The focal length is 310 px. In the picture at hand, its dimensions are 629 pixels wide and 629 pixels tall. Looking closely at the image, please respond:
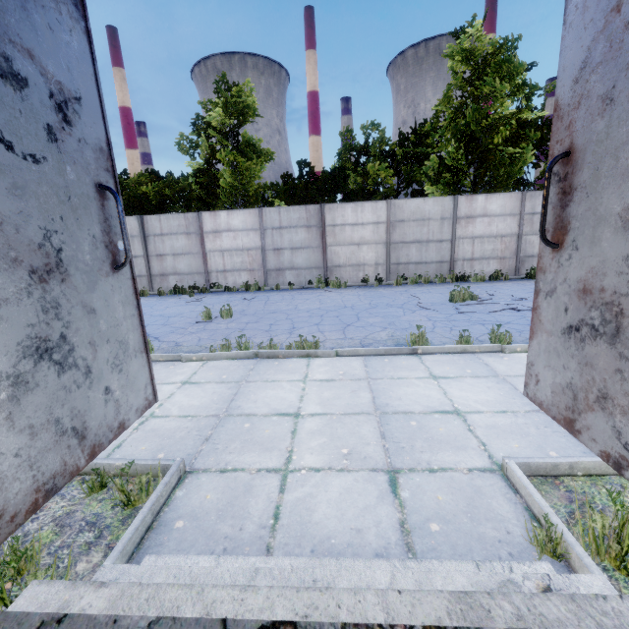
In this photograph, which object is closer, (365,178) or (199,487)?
(199,487)

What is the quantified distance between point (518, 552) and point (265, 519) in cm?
183

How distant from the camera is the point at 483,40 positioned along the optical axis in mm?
14242

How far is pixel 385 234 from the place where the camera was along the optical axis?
14.2 metres

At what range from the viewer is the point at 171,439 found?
3.65 metres

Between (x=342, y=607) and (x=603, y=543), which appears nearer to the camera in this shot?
(x=342, y=607)

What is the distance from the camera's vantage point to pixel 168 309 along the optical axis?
37.8ft

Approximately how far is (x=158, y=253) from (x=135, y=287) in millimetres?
15249

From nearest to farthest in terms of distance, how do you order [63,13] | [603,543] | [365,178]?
[63,13] → [603,543] → [365,178]

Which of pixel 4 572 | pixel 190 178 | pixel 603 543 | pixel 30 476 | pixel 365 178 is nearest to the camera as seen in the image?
pixel 30 476

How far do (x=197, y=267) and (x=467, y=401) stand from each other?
14.0 metres

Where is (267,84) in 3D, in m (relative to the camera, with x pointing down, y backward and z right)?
(-55.01, -75.06, -11.14)

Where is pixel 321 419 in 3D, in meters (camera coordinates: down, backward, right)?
(1.30, -3.90, 0.09)

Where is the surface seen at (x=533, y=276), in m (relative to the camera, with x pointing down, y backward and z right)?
(-1.64, -13.63, 9.48)

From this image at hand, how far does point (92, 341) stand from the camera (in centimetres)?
152

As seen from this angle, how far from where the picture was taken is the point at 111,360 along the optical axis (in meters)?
1.64

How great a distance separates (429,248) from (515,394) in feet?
36.7

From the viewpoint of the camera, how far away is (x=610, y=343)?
4.12 ft

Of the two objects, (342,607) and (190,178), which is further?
(190,178)

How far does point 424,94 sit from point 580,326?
91284mm

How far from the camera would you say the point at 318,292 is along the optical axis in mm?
13430

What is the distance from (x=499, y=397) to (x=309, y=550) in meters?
3.22

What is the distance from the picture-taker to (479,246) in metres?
14.2
